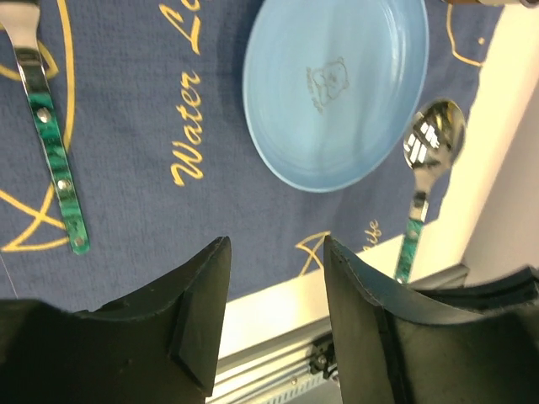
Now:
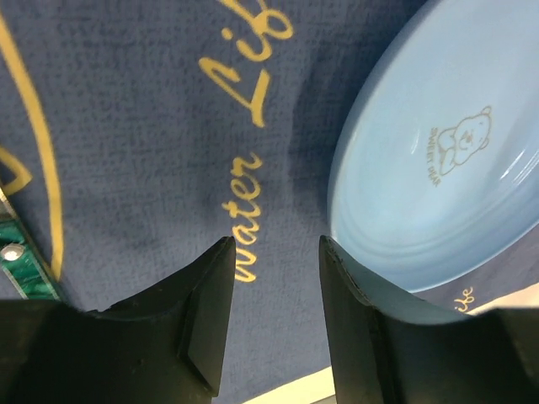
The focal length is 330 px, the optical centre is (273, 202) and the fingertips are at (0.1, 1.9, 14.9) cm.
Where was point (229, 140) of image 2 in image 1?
[179, 60]
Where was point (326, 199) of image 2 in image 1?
[245, 115]
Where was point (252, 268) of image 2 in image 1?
[199, 166]
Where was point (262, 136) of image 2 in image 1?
[198, 60]
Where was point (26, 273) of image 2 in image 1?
[50, 135]
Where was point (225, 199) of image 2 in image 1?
[178, 104]
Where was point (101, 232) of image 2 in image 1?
[98, 115]
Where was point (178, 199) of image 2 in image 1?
[147, 99]
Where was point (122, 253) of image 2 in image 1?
[111, 134]
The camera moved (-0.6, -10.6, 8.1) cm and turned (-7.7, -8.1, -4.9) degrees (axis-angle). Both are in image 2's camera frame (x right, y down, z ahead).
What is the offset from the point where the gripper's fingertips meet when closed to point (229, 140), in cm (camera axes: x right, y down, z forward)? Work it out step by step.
In image 1: (179, 60)
Lens distortion: small
Without the rotation = (179, 60) rotated by (7.7, 8.1, 4.9) degrees = (238, 3)
Parallax in y = 3 − 140 = -137 px
Pixels from centre = 3 − 202 = -199 px
Depth = (focal length × move down − pixels from centre × move ahead) ÷ parallax = (330 × (-10.6) − (-199) × 8.1) ÷ (-137) = (-3498 − (-1611.9)) ÷ (-137) = -1886.1 ÷ (-137) = 13.8 cm
Right of the camera = (x − centre x) × depth ÷ focal length = (229 − 273) × 13.8 ÷ 330 = -1.8 cm
Down from the camera = (y − centre y) × depth ÷ focal length = (140 − 202) × 13.8 ÷ 330 = -2.6 cm
Offset = (right, down, depth) − fingertips = (-1.8, -2.6, 13.8) − (0.1, 1.9, 14.9) = (-1.9, -4.5, -1.1) cm
Between the fingers? no
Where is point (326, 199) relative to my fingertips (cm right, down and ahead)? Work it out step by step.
In image 1: (245, 115)
Lens distortion: small
Without the rotation = (245, 115) rotated by (7.7, 8.1, 4.9) degrees = (301, 65)
Parallax in y = 65 − 199 = -134 px
Pixels from centre = 65 − 202 = -137 px
Depth = (focal length × move down − pixels from centre × move ahead) ÷ parallax = (330 × (-10.6) − (-137) × 8.1) ÷ (-134) = (-3498 − (-1109.7)) ÷ (-134) = -2388.3 ÷ (-134) = 17.8 cm
Right of the camera = (x − centre x) × depth ÷ focal length = (326 − 273) × 17.8 ÷ 330 = 2.9 cm
Down from the camera = (y − centre y) × depth ÷ focal length = (199 − 202) × 17.8 ÷ 330 = -0.2 cm
Offset = (right, down, depth) − fingertips = (2.9, -0.2, 17.8) − (0.1, 1.9, 14.9) = (2.8, -2.1, 2.9) cm
Between the fingers? no
